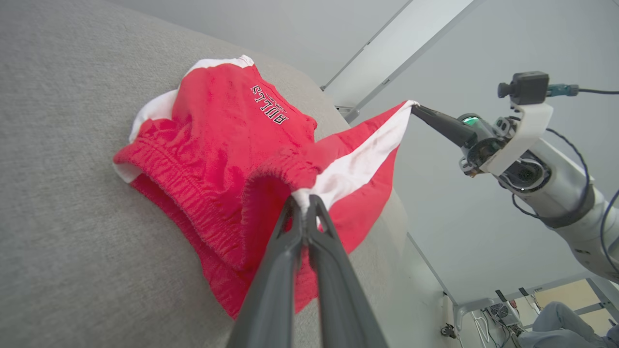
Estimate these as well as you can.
Q: How far does the point at [133, 315] lie from the point of view of this shot?
a) 58 millimeters b) 183 millimeters c) 125 millimeters d) 85 millimeters
A: c
Q: Measure how much further back the point at [296, 14] is relative to the point at [114, 137].
a) 591 millimeters b) 310 millimeters
A: a
Q: Tell me how far it is between the point at [133, 315] and the point at [114, 137].
a) 281 millimeters b) 605 millimeters c) 1302 millimeters d) 131 millimeters
A: d
Q: If you stretched a string from the point at [82, 74] straight to the point at [132, 184], how long would it be?
a) 486 millimeters b) 119 millimeters c) 241 millimeters
A: b
Q: Compare the depth of the point at [247, 18] and the point at [82, 74]. Which is farther?
a) the point at [247, 18] b) the point at [82, 74]
A: a
